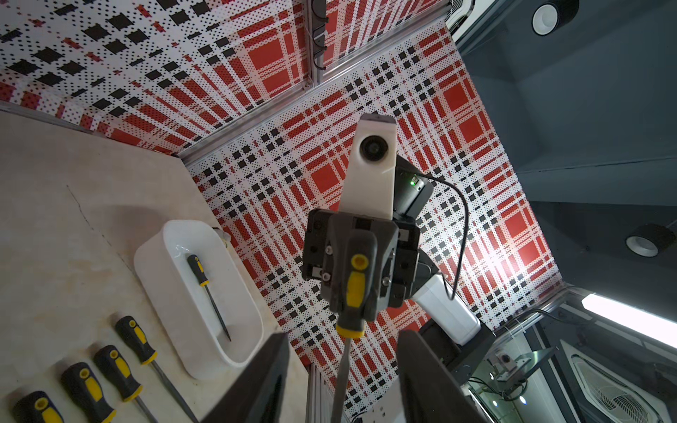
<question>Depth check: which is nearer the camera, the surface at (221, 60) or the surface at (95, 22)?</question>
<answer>surface at (95, 22)</answer>
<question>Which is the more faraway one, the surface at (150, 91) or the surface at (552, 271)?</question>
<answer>surface at (552, 271)</answer>
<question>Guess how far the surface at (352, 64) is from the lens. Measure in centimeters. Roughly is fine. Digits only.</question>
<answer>77</answer>
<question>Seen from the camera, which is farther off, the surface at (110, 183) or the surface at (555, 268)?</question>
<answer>surface at (555, 268)</answer>
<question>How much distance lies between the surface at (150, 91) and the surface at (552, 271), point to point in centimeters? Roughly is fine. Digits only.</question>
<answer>131</answer>
